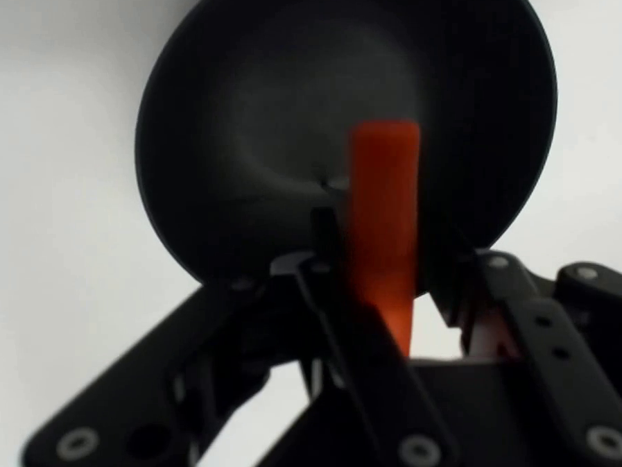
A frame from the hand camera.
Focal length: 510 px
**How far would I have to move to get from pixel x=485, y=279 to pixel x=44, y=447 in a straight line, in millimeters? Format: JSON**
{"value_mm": 91}

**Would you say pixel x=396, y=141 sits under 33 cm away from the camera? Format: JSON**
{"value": true}

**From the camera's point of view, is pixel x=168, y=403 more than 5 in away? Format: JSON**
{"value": false}

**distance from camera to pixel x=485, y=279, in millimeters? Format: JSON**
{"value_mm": 116}

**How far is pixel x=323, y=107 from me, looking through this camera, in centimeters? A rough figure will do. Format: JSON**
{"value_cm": 24}

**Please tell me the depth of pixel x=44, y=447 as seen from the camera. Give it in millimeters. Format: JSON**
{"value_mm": 75}

